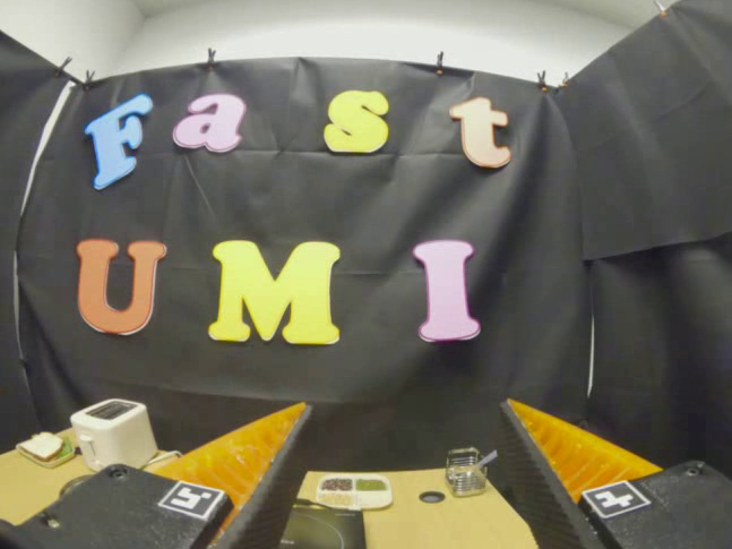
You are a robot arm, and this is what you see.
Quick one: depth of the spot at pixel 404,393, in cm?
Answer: 93.8 centimetres.
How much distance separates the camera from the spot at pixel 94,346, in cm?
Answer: The depth is 84.7 centimetres.
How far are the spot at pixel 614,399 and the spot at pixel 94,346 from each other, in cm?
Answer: I get 149.6 centimetres.
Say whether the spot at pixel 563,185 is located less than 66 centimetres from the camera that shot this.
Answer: no
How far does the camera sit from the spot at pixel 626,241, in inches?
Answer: About 30.7 inches.
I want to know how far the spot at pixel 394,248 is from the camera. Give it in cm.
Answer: Roughly 101.4 centimetres from the viewpoint.
